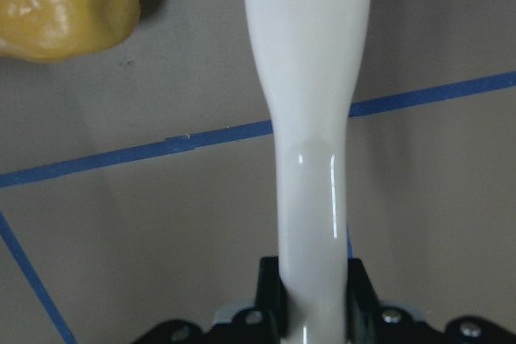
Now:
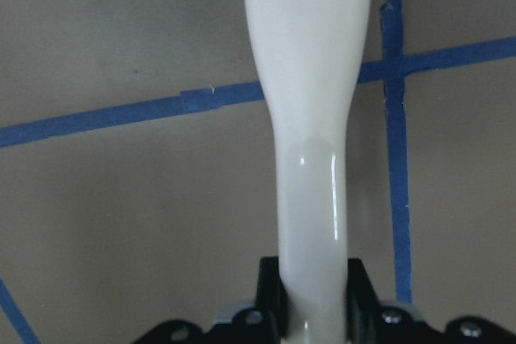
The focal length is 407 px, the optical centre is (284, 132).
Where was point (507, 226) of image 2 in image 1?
[429, 234]
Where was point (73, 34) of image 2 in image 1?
[87, 101]
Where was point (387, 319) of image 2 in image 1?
on the gripper
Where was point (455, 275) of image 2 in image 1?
[393, 274]
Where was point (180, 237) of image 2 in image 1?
[172, 245]
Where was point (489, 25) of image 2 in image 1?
[391, 84]
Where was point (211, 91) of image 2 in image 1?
[188, 137]
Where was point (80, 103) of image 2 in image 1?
[94, 148]
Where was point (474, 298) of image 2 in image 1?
[411, 293]
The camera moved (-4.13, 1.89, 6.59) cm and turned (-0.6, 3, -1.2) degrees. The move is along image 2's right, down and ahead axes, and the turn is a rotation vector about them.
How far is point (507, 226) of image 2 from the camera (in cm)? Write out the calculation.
Same point in image 1: (429, 234)
Lens distortion: small
Without the rotation = (429, 234) rotated by (0.6, -3, 1.2) degrees = (403, 231)
Shift in x = 403 - 507 = -104 px
Pixels from centre = 403 - 284 = 119 px
Depth = (focal length * move right - pixels from centre * move ahead) / shift = (407 * (-4.13) - 119 * 6.59) / (-104) = (-1680.91 - 784.21) / (-104) = -2465.12 / (-104) = 23.7 cm
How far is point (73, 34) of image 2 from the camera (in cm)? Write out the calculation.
Same point in image 1: (87, 101)
Lens distortion: small
Without the rotation = (87, 101) rotated by (0.6, -3, 1.2) degrees = (61, 91)
Shift in y = 91 - 34 = 57 px
Pixels from centre = 91 - 132 = -41 px
Depth = (focal length * move down - pixels from centre * move ahead) / shift = (407 * 1.89 - (-41) * 6.59) / 57 = (769.23 - (-270.19)) / 57 = 1039.42 / 57 = 18.2 cm
